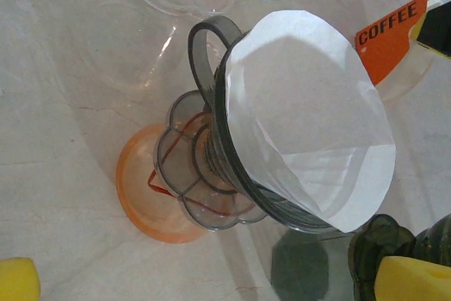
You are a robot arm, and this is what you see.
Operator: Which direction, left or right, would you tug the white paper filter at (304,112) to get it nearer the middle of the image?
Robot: left
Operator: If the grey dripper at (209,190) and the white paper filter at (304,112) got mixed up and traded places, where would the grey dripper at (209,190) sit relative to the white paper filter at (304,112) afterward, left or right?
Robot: right
